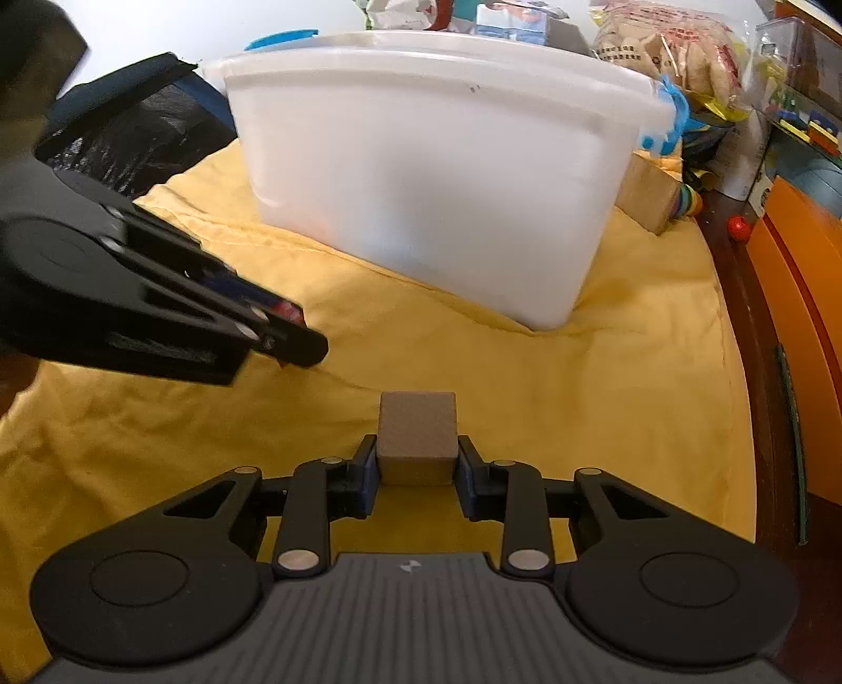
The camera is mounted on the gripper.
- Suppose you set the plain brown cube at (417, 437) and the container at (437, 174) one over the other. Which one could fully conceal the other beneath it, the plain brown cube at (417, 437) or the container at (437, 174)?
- The container
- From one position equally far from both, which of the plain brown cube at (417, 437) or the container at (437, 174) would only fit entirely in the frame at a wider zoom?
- The container
